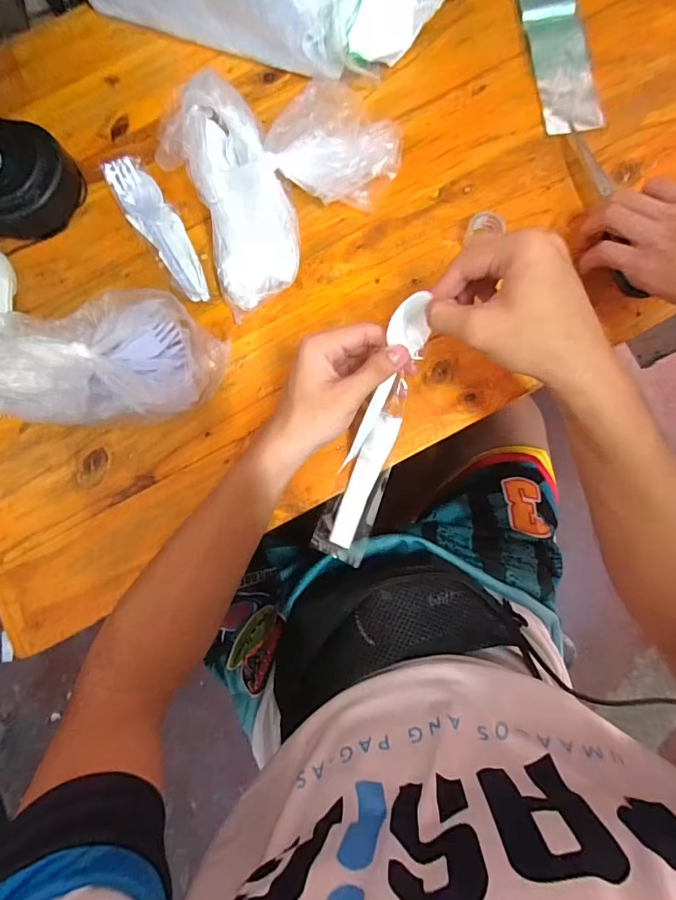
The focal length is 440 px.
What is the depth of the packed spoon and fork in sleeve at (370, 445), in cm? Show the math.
Opposite edges: (429, 292), (333, 558)
Physical size ≈ 24.0 cm
Apparent size = √((429 − 333)² + (558 − 292)²) = 283 px
Depth = focal length × physical size / apparent size = 440 × 24.0 / 283 = 37.3 cm
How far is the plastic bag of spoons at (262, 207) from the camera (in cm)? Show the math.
Opposite edges: (390, 122), (224, 298)
Physical size ≈ 21.2 cm
Apparent size = √((390 − 224)² + (298 − 122)²) = 242 px
Depth = focal length × physical size / apparent size = 440 × 21.2 / 242 = 38.5 cm
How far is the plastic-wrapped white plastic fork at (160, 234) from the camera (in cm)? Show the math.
Opposite edges: (111, 159), (208, 301)
Physical size ≈ 16.6 cm
Apparent size = √((208 − 111)² + (301 − 159)²) = 172 px
Depth = focal length × physical size / apparent size = 440 × 16.6 / 172 = 42.5 cm
